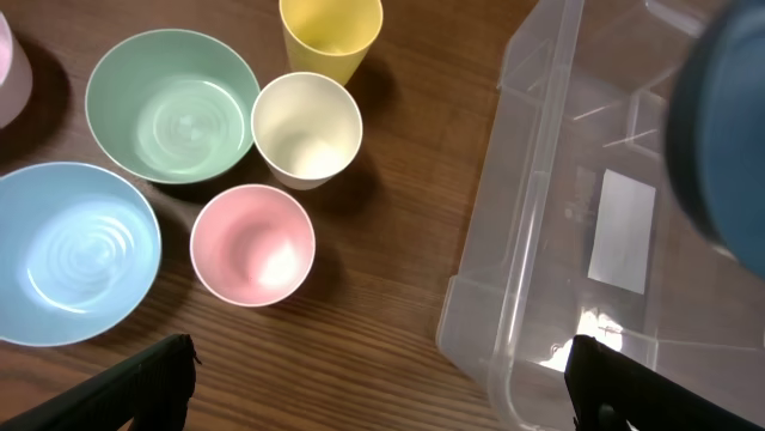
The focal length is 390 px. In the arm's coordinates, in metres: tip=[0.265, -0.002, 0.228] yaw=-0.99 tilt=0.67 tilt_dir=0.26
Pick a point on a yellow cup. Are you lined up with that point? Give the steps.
Yellow cup: at (332, 28)
Spot straight below the gripper: (311, 305)
Offset right in the image ≈ 0.007 m
Offset up in the image ≈ 0.243 m
Image right, in the arm's axes = (cos(yaw), sin(yaw)) = (cos(-0.99), sin(-0.99)) = (0.549, -0.836)
Image up, in the arm's axes = (-sin(yaw), cos(yaw)) = (0.836, 0.549)
Move = offset right * image right + offset up * image up = 0.007 * (0.549, -0.836) + 0.243 * (0.836, 0.549) = (0.207, 0.128) m
New position = tip + move = (0.265, -0.002) + (0.207, 0.128) = (0.472, 0.126) m
Length of the move = sqrt(0.207^2 + 0.128^2) = 0.243 m
Lined up (within 0.02 m)? 0.243 >= 0.02, so no
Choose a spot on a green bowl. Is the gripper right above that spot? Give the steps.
Green bowl: at (173, 89)
Spot straight below the gripper: (311, 305)
Offset right in the image ≈ -0.123 m
Offset up in the image ≈ 0.177 m
Image right, in the arm's axes = (cos(yaw), sin(yaw)) = (cos(-0.99), sin(-0.99)) = (0.549, -0.836)
Image up, in the arm's axes = (-sin(yaw), cos(yaw)) = (0.836, 0.549)
Move = offset right * image right + offset up * image up = -0.123 * (0.549, -0.836) + 0.177 * (0.836, 0.549) = (0.080, 0.200) m
New position = tip + move = (0.265, -0.002) + (0.080, 0.200) = (0.345, 0.198) m
Length of the move = sqrt(0.080^2 + 0.200^2) = 0.215 m
Lined up (within 0.02 m)? 0.215 >= 0.02, so no
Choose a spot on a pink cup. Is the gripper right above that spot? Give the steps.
Pink cup: at (254, 240)
Spot straight below the gripper: (311, 305)
Offset right in the image ≈ -0.049 m
Offset up in the image ≈ 0.053 m
Image right, in the arm's axes = (cos(yaw), sin(yaw)) = (cos(-0.99), sin(-0.99)) = (0.549, -0.836)
Image up, in the arm's axes = (-sin(yaw), cos(yaw)) = (0.836, 0.549)
Move = offset right * image right + offset up * image up = -0.049 * (0.549, -0.836) + 0.053 * (0.836, 0.549) = (0.017, 0.070) m
New position = tip + move = (0.265, -0.002) + (0.017, 0.070) = (0.282, 0.068) m
Length of the move = sqrt(0.017^2 + 0.070^2) = 0.072 m
Lined up (within 0.02 m)? 0.072 >= 0.02, so no
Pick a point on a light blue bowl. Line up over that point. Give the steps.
Light blue bowl: at (80, 243)
Spot straight below the gripper: (311, 305)
Offset right in the image ≈ -0.176 m
Offset up in the image ≈ 0.046 m
Image right, in the arm's axes = (cos(yaw), sin(yaw)) = (cos(-0.99), sin(-0.99)) = (0.549, -0.836)
Image up, in the arm's axes = (-sin(yaw), cos(yaw)) = (0.836, 0.549)
Move = offset right * image right + offset up * image up = -0.176 * (0.549, -0.836) + 0.046 * (0.836, 0.549) = (-0.058, 0.172) m
New position = tip + move = (0.265, -0.002) + (-0.058, 0.172) = (0.207, 0.170) m
Length of the move = sqrt((-0.058)^2 + 0.172^2) = 0.182 m
Already lined up (within 0.02 m)? 0.182 >= 0.02, so no
